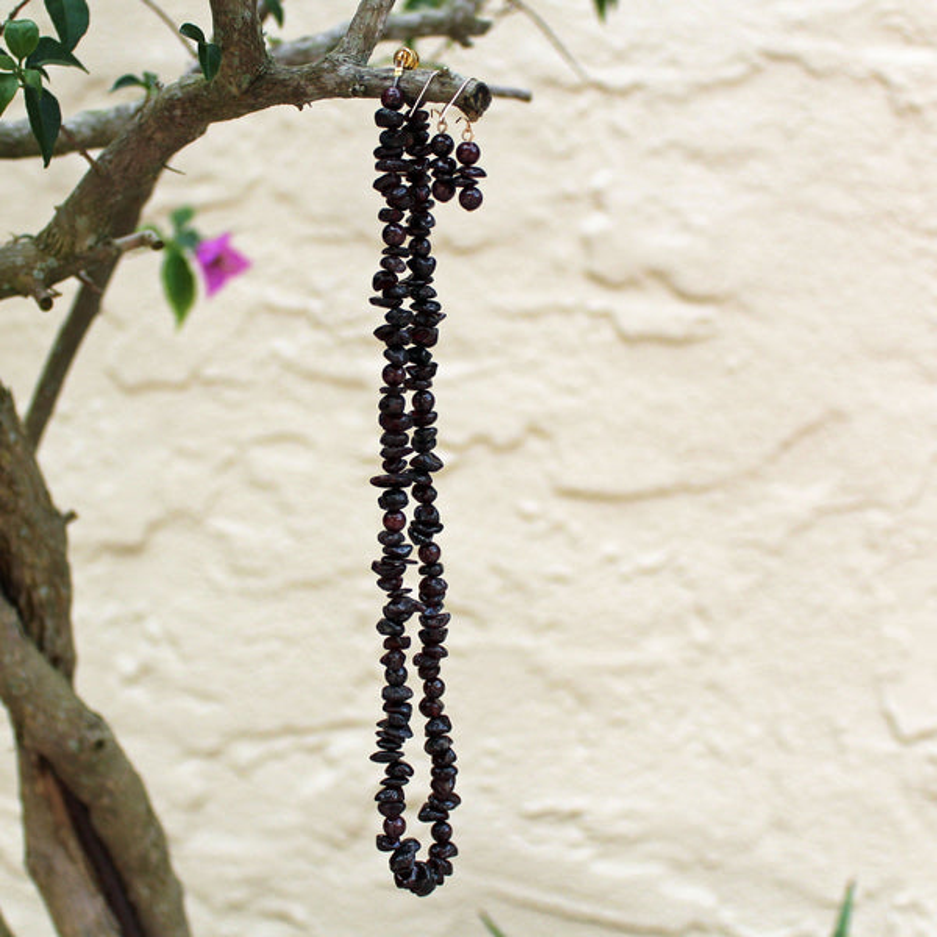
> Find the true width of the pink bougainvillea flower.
1.9 cm
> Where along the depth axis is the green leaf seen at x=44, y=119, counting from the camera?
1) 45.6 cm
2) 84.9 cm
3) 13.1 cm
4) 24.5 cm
1
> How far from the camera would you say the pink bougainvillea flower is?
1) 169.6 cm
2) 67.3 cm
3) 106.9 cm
2
